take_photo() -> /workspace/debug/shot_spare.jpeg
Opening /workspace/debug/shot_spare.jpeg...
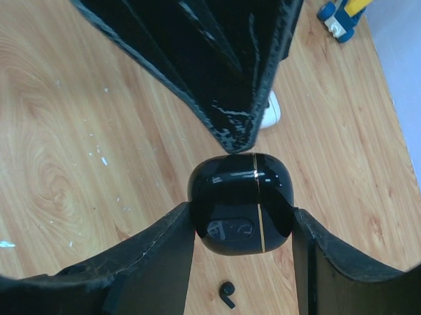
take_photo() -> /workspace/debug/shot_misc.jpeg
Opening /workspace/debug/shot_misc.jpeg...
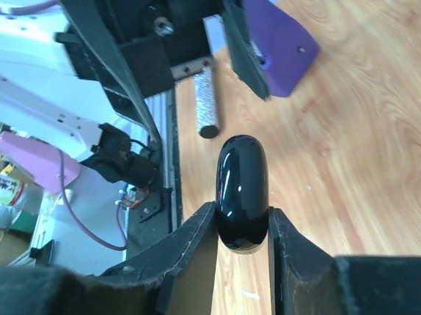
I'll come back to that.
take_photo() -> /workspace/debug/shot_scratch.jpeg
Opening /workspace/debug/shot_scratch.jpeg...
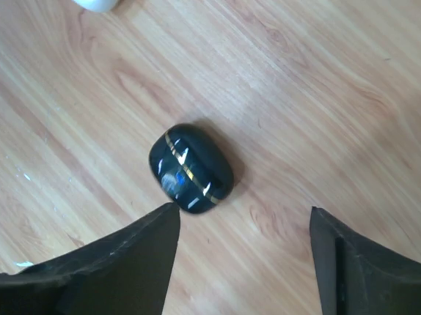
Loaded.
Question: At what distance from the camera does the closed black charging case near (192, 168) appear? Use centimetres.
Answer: 17.8 cm.

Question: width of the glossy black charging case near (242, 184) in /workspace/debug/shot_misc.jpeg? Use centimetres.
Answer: 2.2 cm.

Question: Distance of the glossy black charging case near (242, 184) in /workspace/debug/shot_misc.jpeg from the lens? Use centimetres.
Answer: 13.1 cm.

